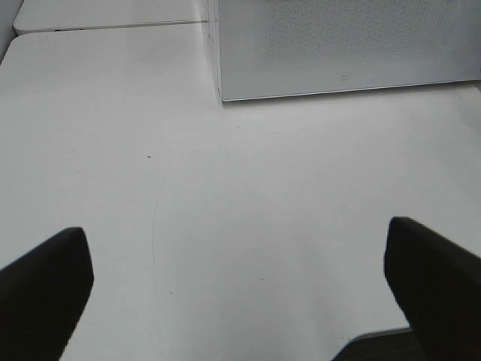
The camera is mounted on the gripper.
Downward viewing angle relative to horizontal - 52°
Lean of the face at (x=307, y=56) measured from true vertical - 2°
